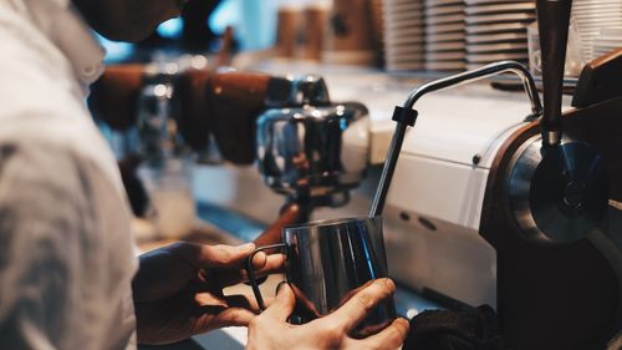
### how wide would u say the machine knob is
10.5 centimetres

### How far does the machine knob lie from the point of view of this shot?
102.6 centimetres

